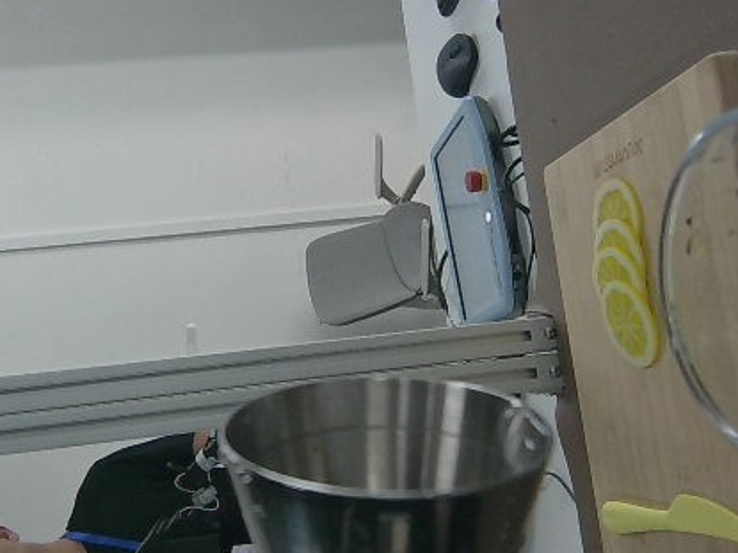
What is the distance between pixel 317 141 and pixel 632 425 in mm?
2261

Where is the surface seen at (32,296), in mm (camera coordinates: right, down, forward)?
(-1058, 62, 2549)

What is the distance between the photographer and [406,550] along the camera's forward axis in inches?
6.51

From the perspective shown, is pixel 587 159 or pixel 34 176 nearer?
pixel 587 159

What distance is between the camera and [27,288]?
2.550 metres

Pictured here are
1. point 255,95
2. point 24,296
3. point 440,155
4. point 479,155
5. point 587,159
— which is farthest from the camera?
point 255,95

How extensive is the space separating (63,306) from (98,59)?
82.1 cm

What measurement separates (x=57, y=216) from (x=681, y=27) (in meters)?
2.399

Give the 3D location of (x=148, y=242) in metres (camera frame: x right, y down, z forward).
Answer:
(-0.708, -0.109, 2.621)

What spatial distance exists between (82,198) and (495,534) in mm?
2630

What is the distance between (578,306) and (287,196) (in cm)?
212.7

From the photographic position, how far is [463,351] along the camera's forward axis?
0.697 m

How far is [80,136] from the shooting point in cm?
263.4

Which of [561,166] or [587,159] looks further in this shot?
[561,166]

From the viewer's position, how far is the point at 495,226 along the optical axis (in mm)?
1060

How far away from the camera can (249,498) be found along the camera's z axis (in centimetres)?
18.3

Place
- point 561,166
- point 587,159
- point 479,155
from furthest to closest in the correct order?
point 479,155
point 561,166
point 587,159

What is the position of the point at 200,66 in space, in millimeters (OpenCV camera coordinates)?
(-561, -697, 2719)

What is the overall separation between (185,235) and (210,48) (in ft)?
2.089

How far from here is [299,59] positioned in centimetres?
277.0

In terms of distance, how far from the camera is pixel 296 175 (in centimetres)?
271.5

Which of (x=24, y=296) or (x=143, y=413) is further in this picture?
(x=24, y=296)

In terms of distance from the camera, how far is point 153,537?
1.241 m
